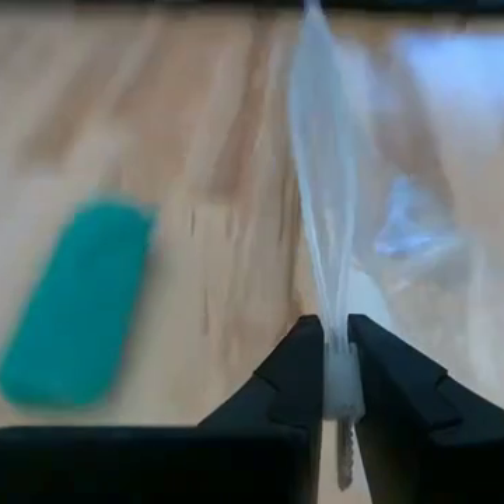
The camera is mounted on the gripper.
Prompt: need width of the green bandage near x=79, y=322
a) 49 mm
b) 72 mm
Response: a

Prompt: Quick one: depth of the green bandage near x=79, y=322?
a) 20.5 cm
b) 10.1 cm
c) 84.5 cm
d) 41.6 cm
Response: a

